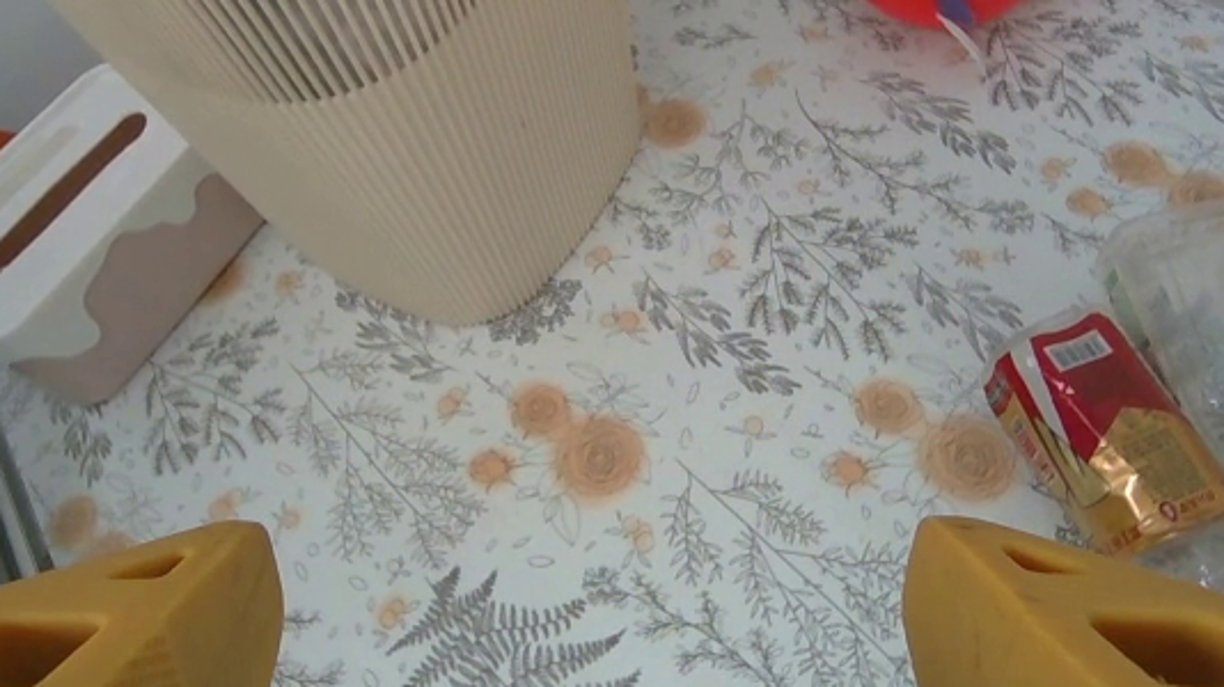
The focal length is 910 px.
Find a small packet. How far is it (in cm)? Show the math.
Pixel: (1105, 438)
Edge pixels: (1046, 483), (1171, 394)
Size in the image = √((1171 − 1046)² + (483 − 394)²) = 153 px
Physical size ≈ 6.0 cm
Depth = focal length × physical size ÷ size in the image = 910 × 6.0 ÷ 153 = 35.7 cm
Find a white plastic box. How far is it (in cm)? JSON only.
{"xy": [72, 255], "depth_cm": 48.2}
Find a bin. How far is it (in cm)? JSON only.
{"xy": [367, 8], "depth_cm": 31.8}
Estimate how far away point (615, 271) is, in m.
0.512
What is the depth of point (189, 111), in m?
0.385
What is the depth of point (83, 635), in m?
0.070
